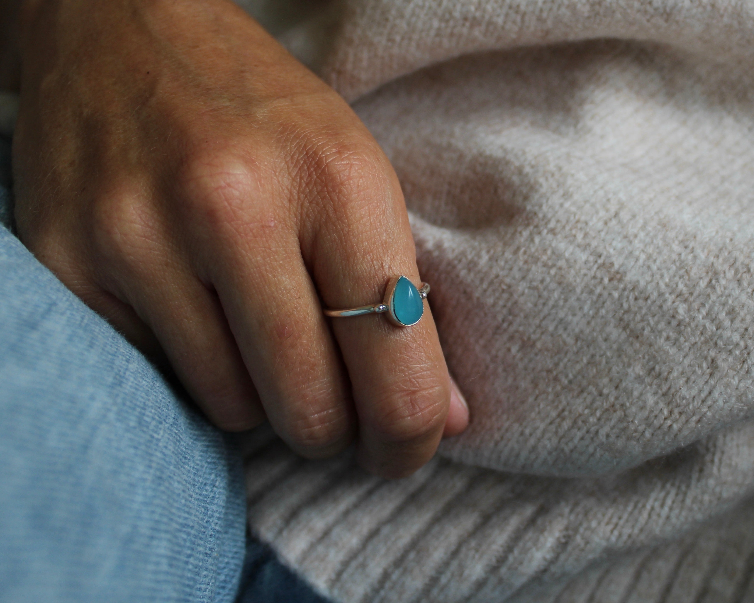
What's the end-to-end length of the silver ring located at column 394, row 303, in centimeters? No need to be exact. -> Physically, the silver ring located at column 394, row 303 is about 2 centimeters in length.
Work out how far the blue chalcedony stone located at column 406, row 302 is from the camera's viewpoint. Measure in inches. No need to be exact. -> The z-distance from the camera to the blue chalcedony stone located at column 406, row 302 is 5 inches.
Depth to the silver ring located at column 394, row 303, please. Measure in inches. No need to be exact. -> Seen from the camera, the silver ring located at column 394, row 303 lies at a depth of 5 inches.
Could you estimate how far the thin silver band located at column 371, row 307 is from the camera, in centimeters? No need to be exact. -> Measured from the camera, the thin silver band located at column 371, row 307 is 13 centimeters away.
